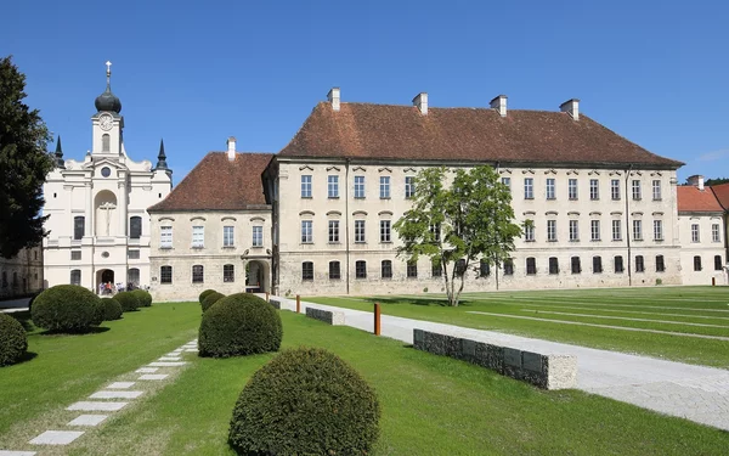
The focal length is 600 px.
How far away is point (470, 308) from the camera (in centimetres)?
2800

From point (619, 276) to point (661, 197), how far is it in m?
8.18

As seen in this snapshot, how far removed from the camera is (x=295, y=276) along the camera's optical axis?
146ft

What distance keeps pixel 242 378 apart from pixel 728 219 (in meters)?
61.3

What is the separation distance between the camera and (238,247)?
156 ft

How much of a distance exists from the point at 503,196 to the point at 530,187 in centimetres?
2002

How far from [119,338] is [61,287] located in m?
3.79

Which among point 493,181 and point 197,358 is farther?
point 493,181

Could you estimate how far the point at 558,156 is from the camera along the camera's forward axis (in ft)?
162

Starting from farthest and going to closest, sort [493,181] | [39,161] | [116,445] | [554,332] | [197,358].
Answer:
1. [493,181]
2. [39,161]
3. [554,332]
4. [197,358]
5. [116,445]

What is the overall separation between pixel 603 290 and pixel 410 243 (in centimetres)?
1946

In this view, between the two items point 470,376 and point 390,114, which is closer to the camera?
point 470,376

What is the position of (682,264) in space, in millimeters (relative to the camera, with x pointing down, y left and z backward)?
(3469, -30239, -56875)

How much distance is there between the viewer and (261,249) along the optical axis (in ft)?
157

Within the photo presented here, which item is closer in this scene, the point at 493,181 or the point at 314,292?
the point at 493,181

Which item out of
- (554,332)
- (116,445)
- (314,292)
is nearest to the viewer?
(116,445)

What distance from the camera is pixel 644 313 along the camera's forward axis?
2131 centimetres

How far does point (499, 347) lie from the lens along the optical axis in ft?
32.8

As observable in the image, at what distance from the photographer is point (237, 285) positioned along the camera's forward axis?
46.6 meters

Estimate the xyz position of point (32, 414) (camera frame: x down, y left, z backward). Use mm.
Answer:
(2596, 4640, -8344)

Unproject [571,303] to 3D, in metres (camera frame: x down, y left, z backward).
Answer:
(3.59, -9.87, -28.47)

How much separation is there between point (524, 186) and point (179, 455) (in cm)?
4553

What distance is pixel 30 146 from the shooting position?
24.8 meters
